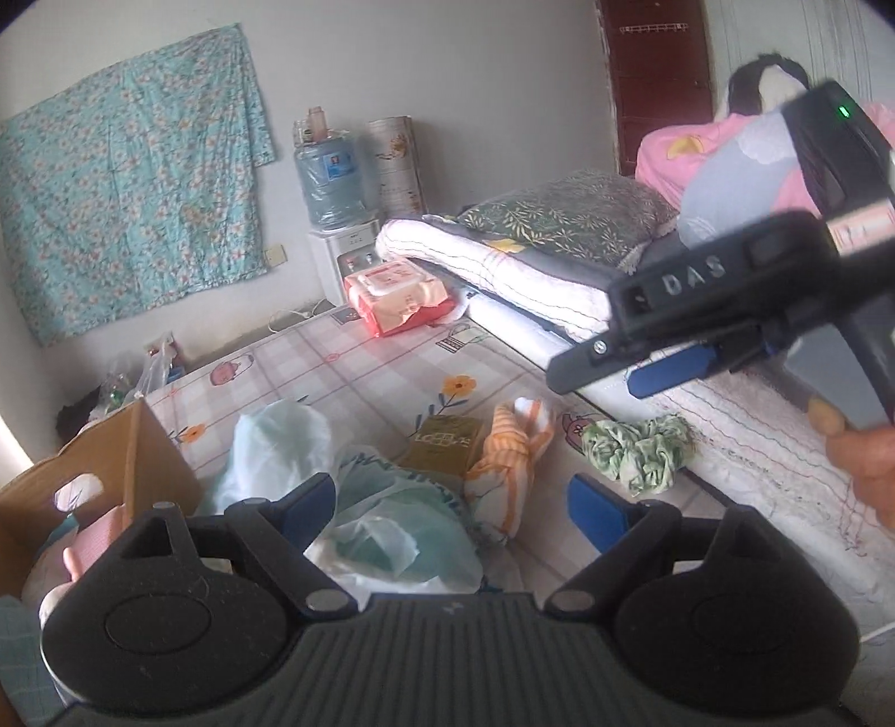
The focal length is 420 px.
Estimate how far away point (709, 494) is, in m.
0.287
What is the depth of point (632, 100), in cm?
214.8
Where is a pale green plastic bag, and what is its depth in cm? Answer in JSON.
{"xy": [391, 531], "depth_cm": 21.8}
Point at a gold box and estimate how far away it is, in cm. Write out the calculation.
Location: (444, 444)
Edge pixels: (412, 435), (479, 452)
Size in pixels = √((479 − 412)² + (452 − 435)²) = 69 px
Physical size ≈ 5.9 cm
Depth = focal length × physical size / size in pixels = 420 × 5.9 / 69 = 35.9 cm
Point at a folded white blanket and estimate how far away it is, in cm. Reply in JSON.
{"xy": [503, 268], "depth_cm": 50.4}
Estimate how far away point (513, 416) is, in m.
0.337
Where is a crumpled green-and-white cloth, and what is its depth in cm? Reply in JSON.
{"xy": [635, 447], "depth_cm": 29.8}
